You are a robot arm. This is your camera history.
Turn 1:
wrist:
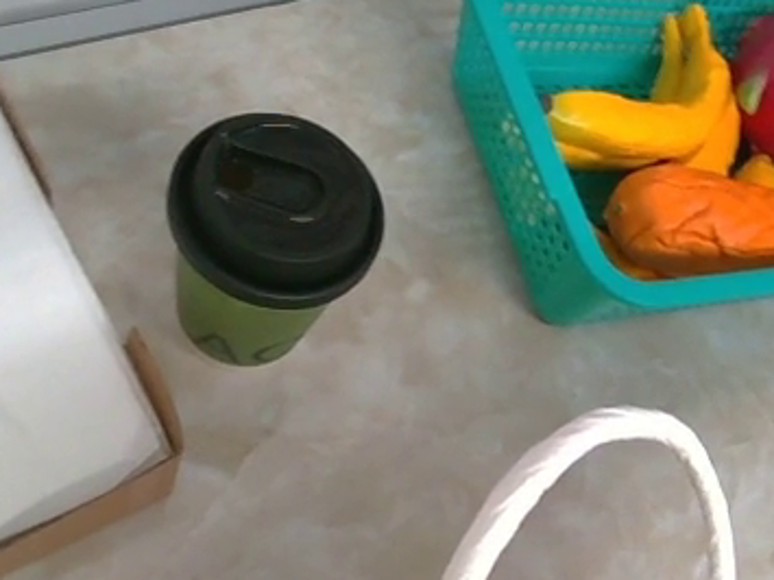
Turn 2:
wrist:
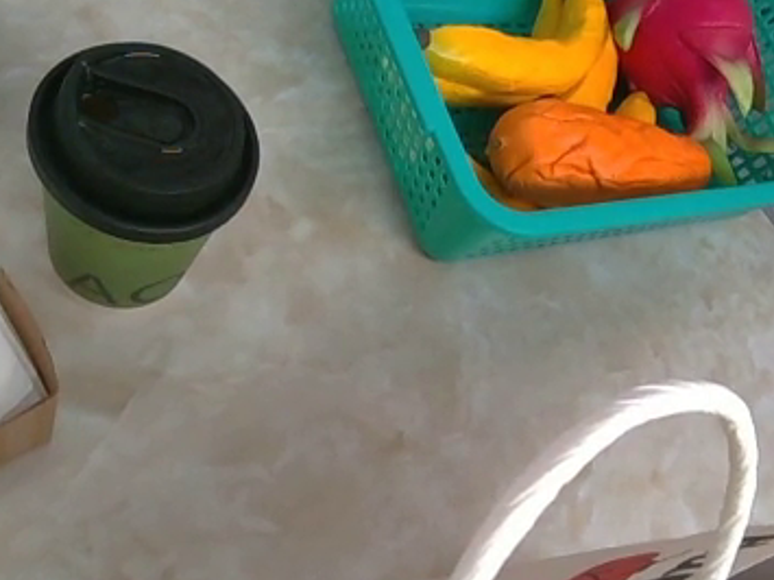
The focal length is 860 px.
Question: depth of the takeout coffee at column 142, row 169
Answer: 0.320 m

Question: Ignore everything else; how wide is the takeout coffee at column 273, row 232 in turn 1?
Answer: 0.084 m

